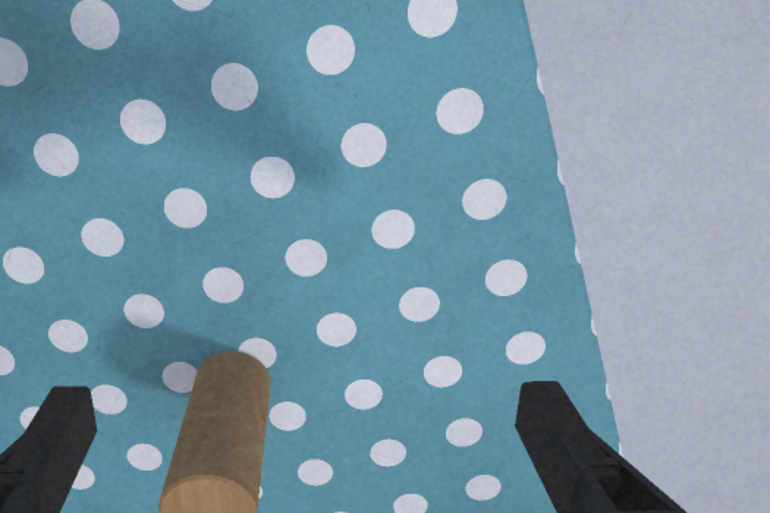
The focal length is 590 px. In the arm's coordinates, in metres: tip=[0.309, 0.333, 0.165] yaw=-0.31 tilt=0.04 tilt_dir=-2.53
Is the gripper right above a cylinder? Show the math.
Cylinder: at (219, 453)
Spot straight below the gripper: (310, 235)
Gap right in the image ≈ -0.029 m
Gap up in the image ≈ -0.053 m
Image right, in the arm's axes = (cos(yaw), sin(yaw)) = (cos(-0.31), sin(-0.31)) = (0.952, -0.305)
Image up, in the arm's axes = (-sin(yaw), cos(yaw)) = (0.305, 0.952)
Move = gap right × image right + gap up × image up = -0.029 × (0.952, -0.305) + (-0.053) × (0.305, 0.952) = (-0.044, -0.042) m
New position = tip + move = (0.309, 0.333) + (-0.044, -0.042) = (0.265, 0.291) m
Distance to move = √((-0.044)² + (-0.042)²) = 0.061 m
Lined up (within 0.02 m)? 0.061 ≥ 0.02, so no
